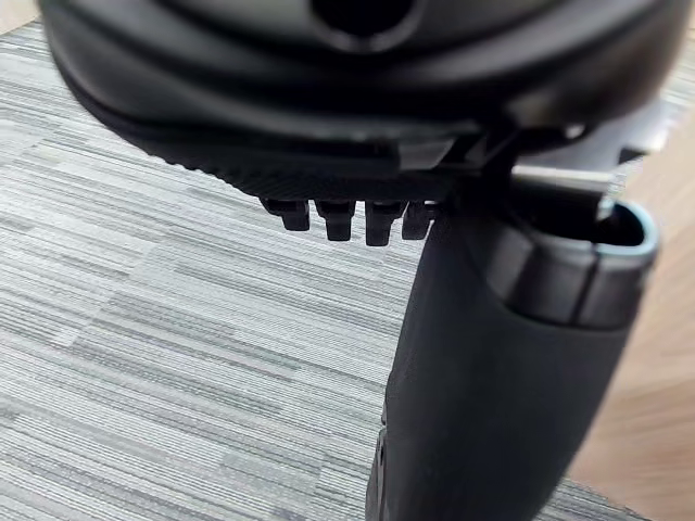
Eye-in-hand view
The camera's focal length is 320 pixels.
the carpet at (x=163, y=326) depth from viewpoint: 59.2cm
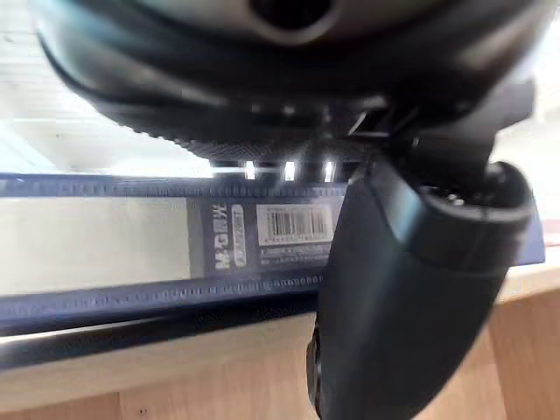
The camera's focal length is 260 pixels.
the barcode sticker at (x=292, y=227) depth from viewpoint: 8.6cm
